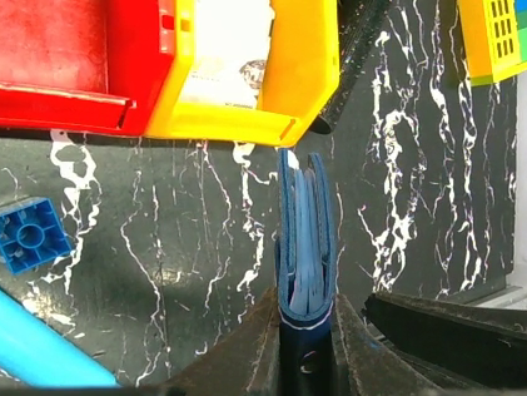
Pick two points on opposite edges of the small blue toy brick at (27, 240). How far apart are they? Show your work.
Real size ≈ 3.5 cm
Edge pixels: (13, 204), (37, 264)
Size in the image = √((37 − 13)² + (264 − 204)²) = 65 px
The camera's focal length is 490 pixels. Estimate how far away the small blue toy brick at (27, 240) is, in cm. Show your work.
Depth = focal length × real size / size in the image = 490 × 3.5 / 65 = 26.4 cm
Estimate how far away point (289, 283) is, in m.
0.11
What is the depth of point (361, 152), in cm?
47.4
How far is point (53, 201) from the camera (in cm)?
30.3
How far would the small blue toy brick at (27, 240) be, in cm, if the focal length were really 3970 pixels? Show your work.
Depth = focal length × real size / size in the image = 3970 × 3.5 / 65 = 213.8 cm
